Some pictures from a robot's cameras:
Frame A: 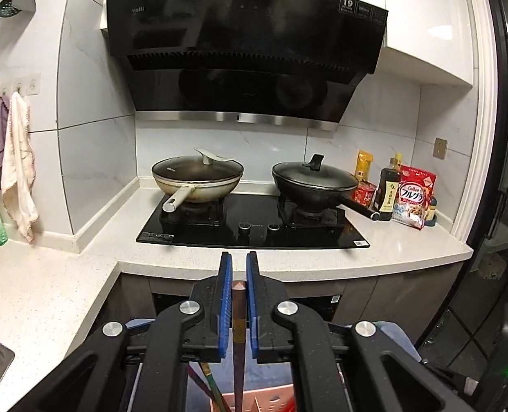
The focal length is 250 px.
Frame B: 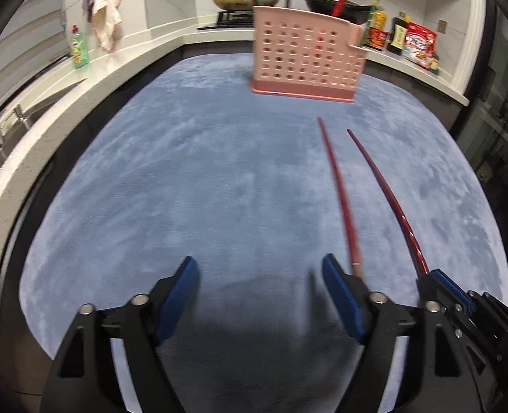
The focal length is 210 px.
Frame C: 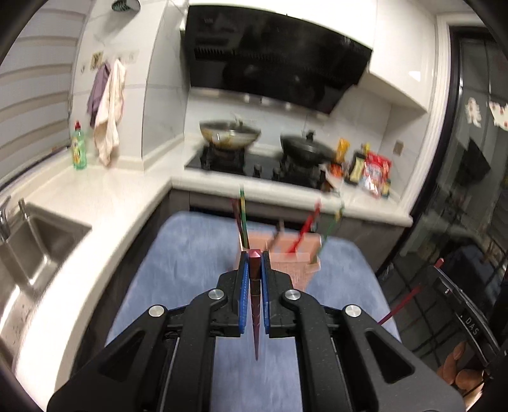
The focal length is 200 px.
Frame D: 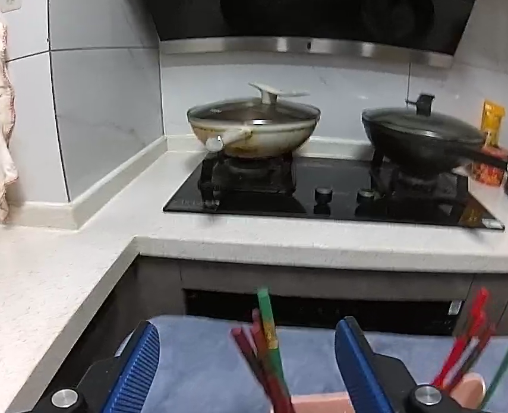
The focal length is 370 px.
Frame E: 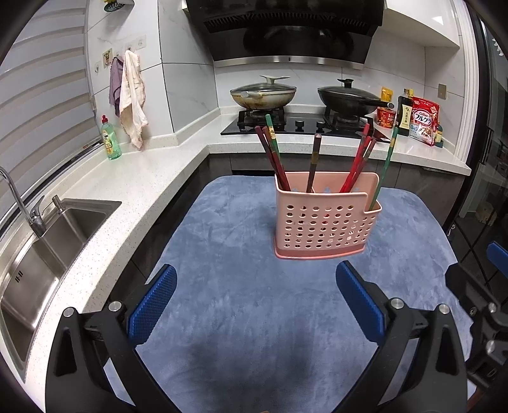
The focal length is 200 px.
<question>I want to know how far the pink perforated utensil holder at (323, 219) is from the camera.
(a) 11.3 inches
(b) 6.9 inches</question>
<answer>(a)</answer>
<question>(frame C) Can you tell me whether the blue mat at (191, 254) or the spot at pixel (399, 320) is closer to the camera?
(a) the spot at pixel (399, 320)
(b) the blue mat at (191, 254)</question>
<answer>(b)</answer>
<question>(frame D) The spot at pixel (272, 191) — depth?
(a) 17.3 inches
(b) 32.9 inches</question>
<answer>(b)</answer>
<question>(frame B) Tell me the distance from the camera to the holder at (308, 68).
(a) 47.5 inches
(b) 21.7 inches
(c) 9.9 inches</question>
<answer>(c)</answer>
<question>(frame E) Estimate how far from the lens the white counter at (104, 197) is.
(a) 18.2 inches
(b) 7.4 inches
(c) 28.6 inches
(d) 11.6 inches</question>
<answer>(a)</answer>
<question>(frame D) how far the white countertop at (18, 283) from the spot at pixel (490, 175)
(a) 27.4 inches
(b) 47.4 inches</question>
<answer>(b)</answer>
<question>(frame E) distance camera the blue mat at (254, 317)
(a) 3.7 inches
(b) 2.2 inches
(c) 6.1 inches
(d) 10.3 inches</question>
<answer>(d)</answer>
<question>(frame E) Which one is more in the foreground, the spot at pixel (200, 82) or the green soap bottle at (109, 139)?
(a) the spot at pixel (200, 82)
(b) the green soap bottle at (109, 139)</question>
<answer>(b)</answer>
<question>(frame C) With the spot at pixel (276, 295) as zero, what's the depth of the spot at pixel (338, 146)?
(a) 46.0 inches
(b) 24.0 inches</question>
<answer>(a)</answer>
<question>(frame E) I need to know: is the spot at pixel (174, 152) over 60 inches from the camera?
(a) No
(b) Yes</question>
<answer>(a)</answer>
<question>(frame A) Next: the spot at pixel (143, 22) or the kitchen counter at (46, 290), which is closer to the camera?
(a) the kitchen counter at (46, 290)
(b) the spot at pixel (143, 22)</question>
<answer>(a)</answer>
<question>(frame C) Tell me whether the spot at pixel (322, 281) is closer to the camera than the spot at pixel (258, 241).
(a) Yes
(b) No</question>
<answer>(b)</answer>
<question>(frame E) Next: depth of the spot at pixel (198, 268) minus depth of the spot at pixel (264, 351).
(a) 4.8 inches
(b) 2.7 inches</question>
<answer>(a)</answer>
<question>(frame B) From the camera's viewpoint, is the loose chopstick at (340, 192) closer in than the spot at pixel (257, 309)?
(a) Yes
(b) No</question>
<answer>(b)</answer>
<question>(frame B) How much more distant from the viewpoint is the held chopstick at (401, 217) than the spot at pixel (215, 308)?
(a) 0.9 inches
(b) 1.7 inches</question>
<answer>(b)</answer>
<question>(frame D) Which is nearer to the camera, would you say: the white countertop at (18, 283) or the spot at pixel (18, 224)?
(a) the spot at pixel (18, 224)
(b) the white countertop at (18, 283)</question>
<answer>(b)</answer>
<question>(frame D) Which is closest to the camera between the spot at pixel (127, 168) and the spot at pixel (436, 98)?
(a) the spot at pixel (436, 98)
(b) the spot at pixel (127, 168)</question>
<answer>(b)</answer>
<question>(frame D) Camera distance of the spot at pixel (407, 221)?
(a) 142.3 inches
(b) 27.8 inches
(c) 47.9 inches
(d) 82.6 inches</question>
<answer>(b)</answer>
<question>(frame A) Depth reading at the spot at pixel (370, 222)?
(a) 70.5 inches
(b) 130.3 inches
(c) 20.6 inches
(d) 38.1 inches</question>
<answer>(d)</answer>
